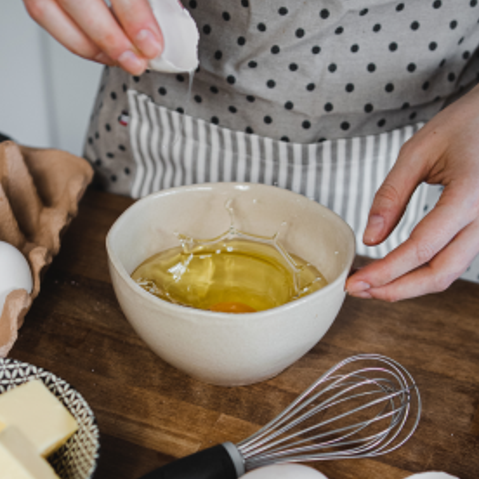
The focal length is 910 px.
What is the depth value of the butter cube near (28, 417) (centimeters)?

I'd estimate 43.9 centimeters.

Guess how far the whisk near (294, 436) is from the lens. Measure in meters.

The camera is 0.503 meters from the whisk near (294, 436).

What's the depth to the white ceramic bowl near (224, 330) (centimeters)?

It's roughly 46.9 centimeters from the lens.

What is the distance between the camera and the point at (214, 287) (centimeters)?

About 54.0 centimeters from the camera.

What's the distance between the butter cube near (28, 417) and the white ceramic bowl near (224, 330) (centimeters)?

~11.0 centimeters

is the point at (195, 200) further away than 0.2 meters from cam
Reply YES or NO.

YES

